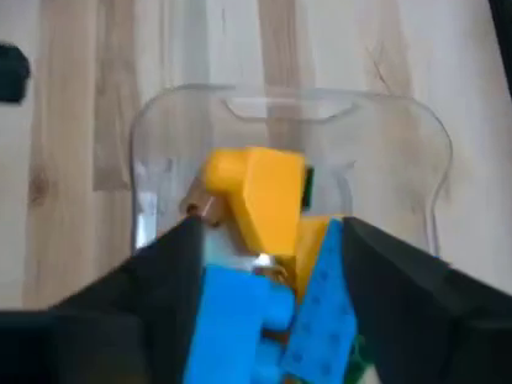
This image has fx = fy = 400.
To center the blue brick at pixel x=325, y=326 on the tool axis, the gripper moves 0.040 meters to the right and 0.109 meters down.
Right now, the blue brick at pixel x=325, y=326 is 0.143 meters from the gripper tips.
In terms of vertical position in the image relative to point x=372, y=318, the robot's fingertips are further up.
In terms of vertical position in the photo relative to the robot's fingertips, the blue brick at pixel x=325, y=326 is further down.
